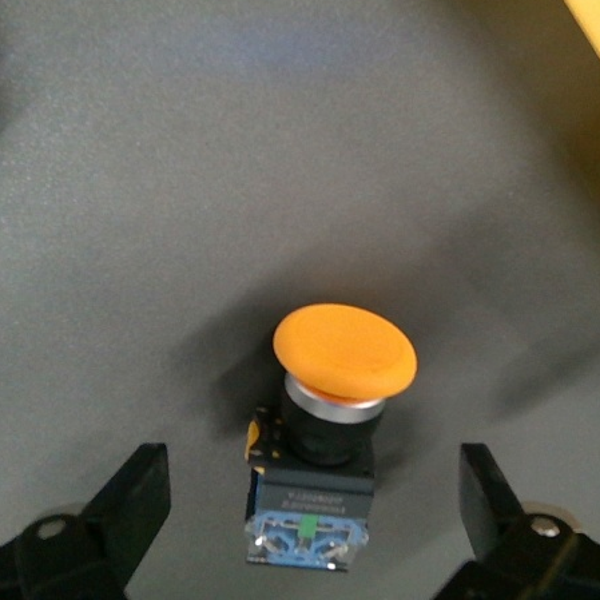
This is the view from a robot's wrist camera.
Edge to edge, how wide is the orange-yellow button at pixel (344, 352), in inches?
The orange-yellow button at pixel (344, 352): about 1.5 in.
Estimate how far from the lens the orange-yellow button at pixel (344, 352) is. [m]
Roughly 0.135 m.
